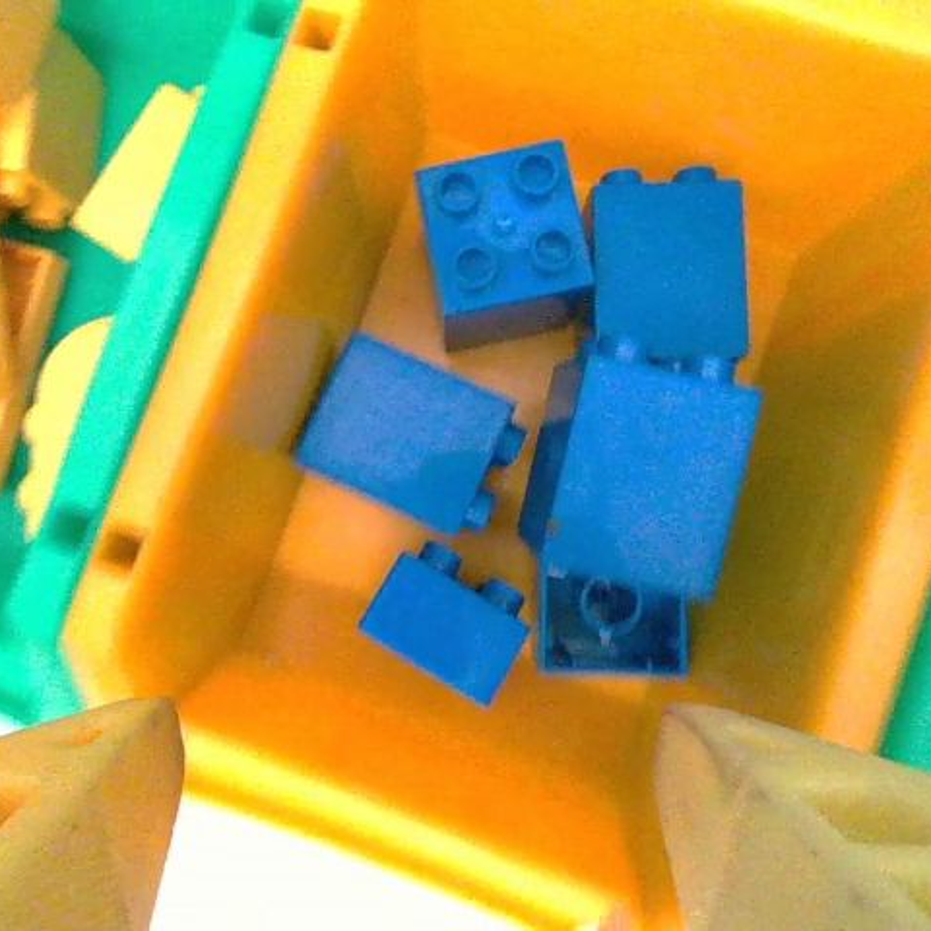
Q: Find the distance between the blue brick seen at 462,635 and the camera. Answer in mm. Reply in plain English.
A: Estimated at 158mm.
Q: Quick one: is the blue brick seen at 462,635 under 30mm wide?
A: Yes.
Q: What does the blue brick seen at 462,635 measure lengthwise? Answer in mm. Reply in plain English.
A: Around 31mm, longest side.
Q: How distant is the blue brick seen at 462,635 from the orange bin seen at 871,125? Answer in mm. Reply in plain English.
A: roughly 121mm
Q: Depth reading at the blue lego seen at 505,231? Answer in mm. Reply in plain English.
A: Close to 154mm.
